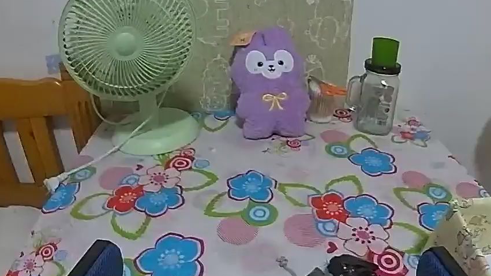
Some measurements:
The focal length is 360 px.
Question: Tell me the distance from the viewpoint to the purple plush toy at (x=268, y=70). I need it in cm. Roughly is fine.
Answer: 66 cm.

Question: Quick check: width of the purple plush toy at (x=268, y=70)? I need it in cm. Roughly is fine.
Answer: 13 cm.

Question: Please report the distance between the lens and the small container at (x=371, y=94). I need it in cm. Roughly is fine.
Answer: 67 cm.

